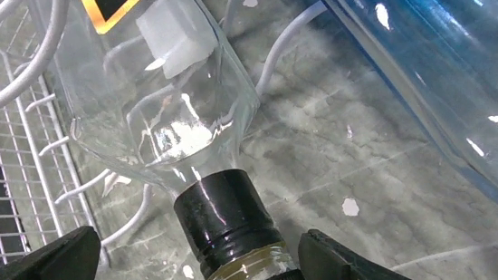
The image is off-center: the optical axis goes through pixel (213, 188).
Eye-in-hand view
Using a camera-centered coordinate system with x forward, y left, z up, where is the blue bottle, in mm? Answer: (133, -89, 51)
